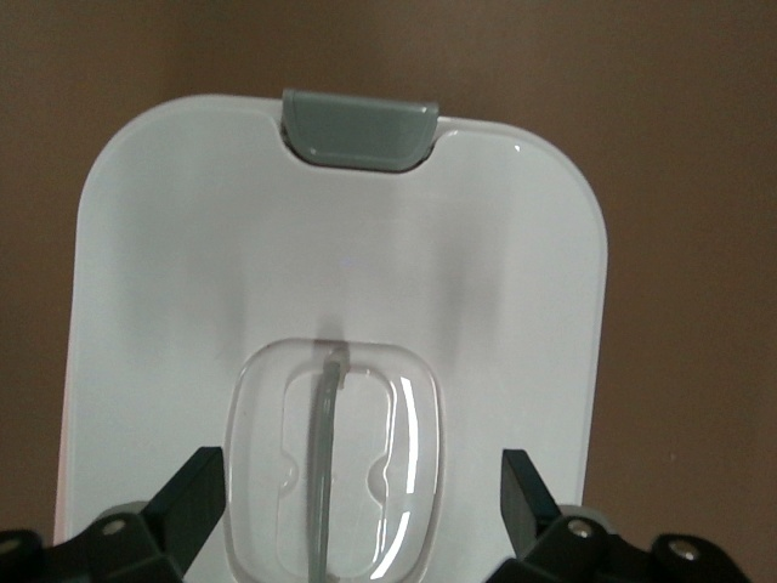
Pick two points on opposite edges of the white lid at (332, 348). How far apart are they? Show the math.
True span ≈ 23.8 cm
Endpoints: (71, 329), (595, 368)
Span in the image = √((595 - 71)² + (368 - 329)²) = 525 px
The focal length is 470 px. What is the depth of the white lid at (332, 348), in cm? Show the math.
Distance from the camera = focal length · true span / span in the image = 470 · 23.8 / 525 = 21.3 cm
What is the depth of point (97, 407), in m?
0.210
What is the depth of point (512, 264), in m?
0.210
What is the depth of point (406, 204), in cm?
20.7
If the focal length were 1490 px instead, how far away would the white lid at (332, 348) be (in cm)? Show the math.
Distance from the camera = focal length · true span / span in the image = 1490 · 23.8 / 525 = 67.5 cm
